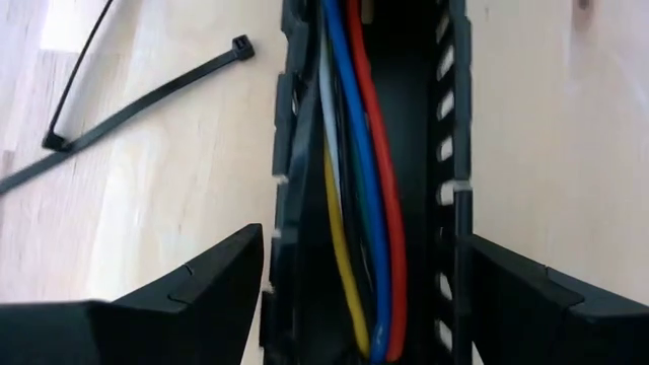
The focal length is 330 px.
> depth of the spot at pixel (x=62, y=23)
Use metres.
0.144m.
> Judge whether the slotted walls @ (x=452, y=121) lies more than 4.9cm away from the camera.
Yep.
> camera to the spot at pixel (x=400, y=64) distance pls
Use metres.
0.125m.
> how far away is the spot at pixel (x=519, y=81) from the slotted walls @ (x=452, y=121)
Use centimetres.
4.9cm.
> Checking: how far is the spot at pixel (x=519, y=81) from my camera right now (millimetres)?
126mm.
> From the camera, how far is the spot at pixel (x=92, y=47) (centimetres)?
14.2cm.
